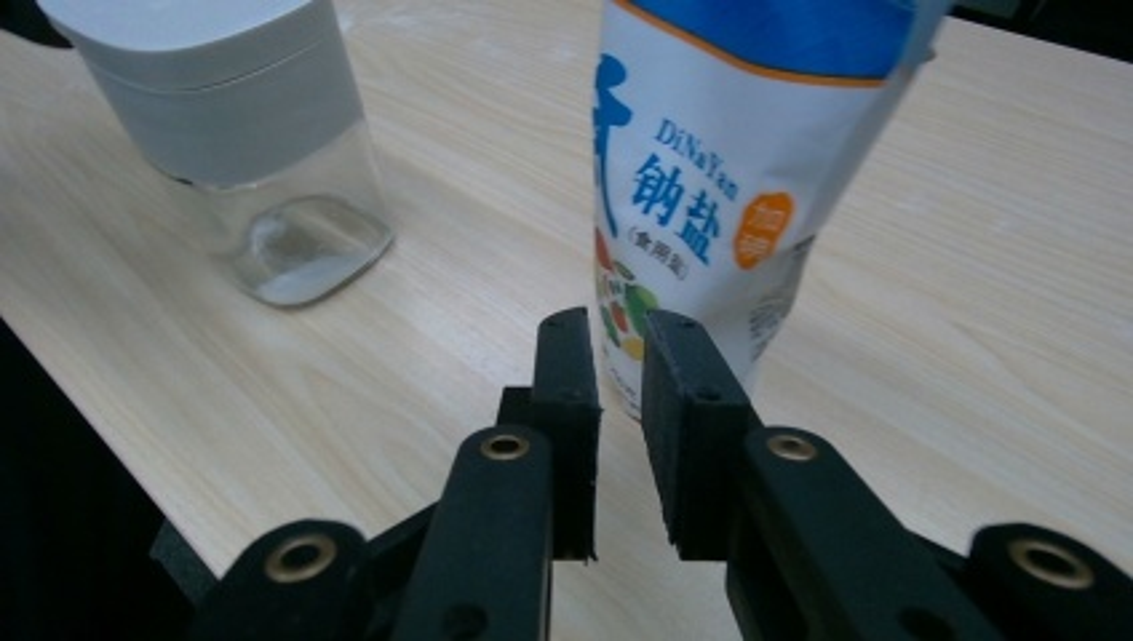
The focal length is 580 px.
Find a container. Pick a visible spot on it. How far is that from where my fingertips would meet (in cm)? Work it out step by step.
Where the fingertips would meet: pixel (611, 353), depth ≈ 11.2 cm
Container: pixel (220, 92), depth ≈ 17.7 cm
Forward = object depth − fingertip depth = 17.7 − 11.2 = 6.5 cm
Right of the fingertips ≈ -11.5 cm
Down from the fingertips ≈ -7.6 cm
Straight-line distance = √(forward² + right² + down²) = √(6.5² + (-11.5)² + (-7.6)²) = 15.2 cm
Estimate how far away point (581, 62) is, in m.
0.397
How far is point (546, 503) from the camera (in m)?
0.063
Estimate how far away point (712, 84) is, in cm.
12.3
